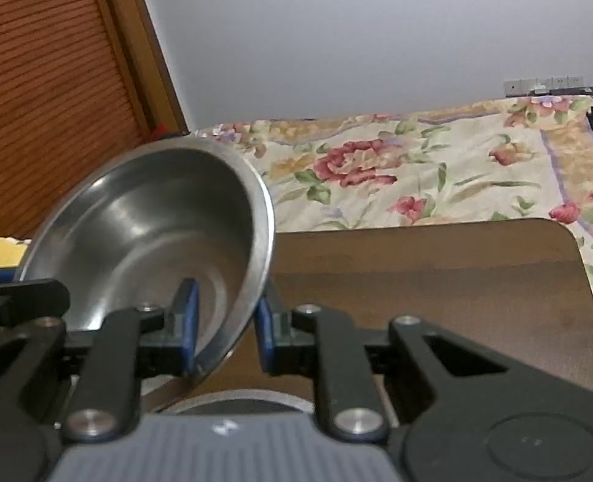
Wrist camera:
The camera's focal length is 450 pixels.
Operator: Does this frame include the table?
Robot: Yes.
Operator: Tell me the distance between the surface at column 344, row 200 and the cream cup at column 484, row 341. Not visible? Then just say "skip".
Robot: skip
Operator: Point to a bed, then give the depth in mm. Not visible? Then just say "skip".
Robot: column 440, row 160, 1154 millimetres
